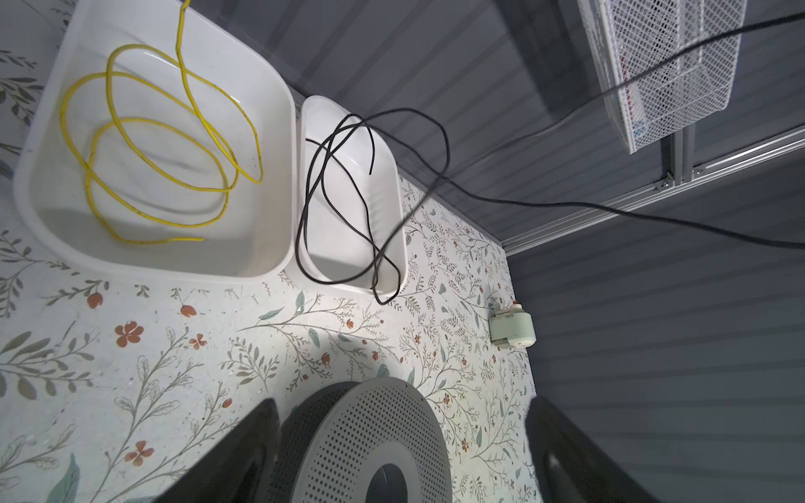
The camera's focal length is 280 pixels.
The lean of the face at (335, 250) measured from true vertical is 90 deg.
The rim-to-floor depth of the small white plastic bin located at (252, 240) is 6.2 cm.
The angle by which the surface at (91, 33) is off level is 78 deg.
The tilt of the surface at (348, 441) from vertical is 89 deg.
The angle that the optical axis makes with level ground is 36 deg.
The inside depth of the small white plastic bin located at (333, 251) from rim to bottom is 6.3 cm.
